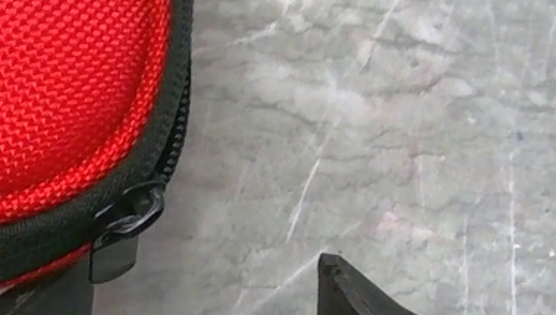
(1) Checking: how far is the surface at column 163, row 164 from my camera right now? Answer in centimetres. Answer in JSON.
Solution: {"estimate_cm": 11.4}
(2) The surface at column 134, row 292 or the surface at column 339, row 107, which one's closer? Answer in JSON.
Solution: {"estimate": "surface at column 134, row 292"}
(3) how far is it the surface at column 134, row 292 to the surface at column 156, row 52
Answer in centimetres. Answer in JSON.
Solution: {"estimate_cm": 10.5}
